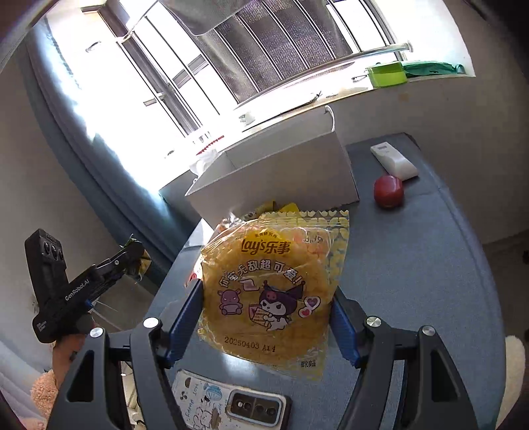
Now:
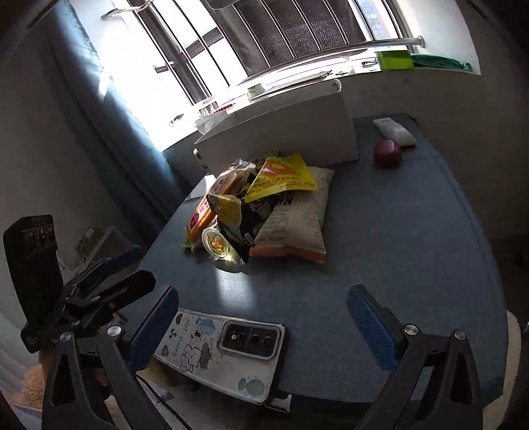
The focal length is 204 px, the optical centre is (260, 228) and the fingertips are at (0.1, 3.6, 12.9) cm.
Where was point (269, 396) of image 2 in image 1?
out of view
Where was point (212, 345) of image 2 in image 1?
[220, 410]
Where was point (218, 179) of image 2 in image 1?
[212, 238]
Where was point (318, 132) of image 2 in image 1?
[312, 177]
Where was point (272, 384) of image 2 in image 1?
out of view
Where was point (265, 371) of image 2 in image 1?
out of view
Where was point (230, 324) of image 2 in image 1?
[235, 393]
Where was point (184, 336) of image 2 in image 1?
[194, 400]
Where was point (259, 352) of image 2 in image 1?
[264, 419]
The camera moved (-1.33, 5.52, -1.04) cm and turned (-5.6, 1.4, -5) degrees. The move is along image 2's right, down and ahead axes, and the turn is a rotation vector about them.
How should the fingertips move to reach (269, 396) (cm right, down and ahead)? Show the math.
Match in image 1: out of view, so can't triangulate
Depth by eye ≈ 12.0 cm
Right of the camera ≈ 0.7 cm
Down from the camera ≈ 13.2 cm
Offset = (right, down, depth) − fingertips = (0.7, 13.2, 12.0) − (0.1, 3.6, 12.9) = (0.6, 9.6, -0.9) cm
Between the fingers? no
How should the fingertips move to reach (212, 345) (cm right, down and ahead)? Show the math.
Match in image 1: (220, 410)
Lens distortion: too large to triangulate
Depth by eye ≈ 17.1 cm
Right of the camera ≈ -4.7 cm
Down from the camera ≈ 11.4 cm
Offset = (right, down, depth) − fingertips = (-4.7, 11.4, 17.1) − (0.1, 3.6, 12.9) = (-4.8, 7.8, 4.2) cm
Between the fingers? no
